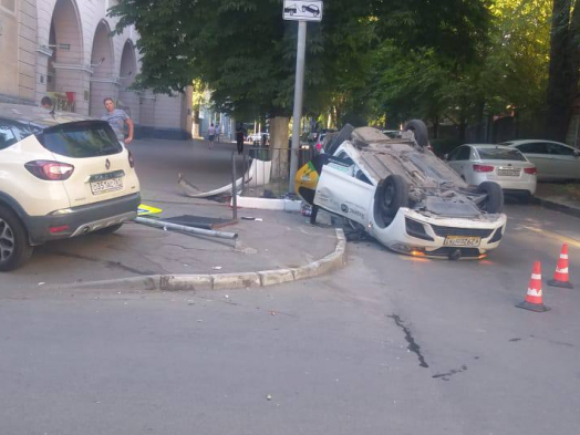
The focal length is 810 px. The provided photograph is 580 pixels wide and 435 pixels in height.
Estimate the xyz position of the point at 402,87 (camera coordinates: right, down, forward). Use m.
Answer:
(4.53, -5.23, 32.92)

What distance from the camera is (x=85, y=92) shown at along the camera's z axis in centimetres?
3412

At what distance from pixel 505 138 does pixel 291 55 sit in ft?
64.8

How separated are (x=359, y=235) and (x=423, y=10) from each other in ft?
28.9

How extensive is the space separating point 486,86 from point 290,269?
2019 centimetres

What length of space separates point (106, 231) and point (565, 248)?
17.9 feet

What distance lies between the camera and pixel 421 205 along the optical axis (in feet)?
35.4

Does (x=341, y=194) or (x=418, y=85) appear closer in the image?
(x=341, y=194)

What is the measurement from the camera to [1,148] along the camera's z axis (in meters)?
8.34

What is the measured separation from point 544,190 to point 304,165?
32.5ft

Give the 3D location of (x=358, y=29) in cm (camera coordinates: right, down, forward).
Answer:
(152, -422, 1824)

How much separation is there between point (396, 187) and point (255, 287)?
3.00m

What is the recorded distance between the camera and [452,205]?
10803 millimetres

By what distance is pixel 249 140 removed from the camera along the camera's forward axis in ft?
146

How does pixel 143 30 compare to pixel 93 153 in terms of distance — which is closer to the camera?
pixel 93 153

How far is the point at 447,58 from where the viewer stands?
21.4m

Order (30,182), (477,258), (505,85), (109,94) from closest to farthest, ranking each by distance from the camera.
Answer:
(30,182), (477,258), (505,85), (109,94)

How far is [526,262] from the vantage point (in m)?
11.2

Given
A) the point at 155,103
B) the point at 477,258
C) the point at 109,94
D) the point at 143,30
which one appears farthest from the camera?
the point at 155,103

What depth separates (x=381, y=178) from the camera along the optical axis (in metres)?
11.5

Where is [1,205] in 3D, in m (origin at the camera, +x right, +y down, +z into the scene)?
(-2.95, -0.12, 8.28)

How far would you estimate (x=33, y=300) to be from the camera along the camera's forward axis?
300 inches

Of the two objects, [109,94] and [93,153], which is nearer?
[93,153]
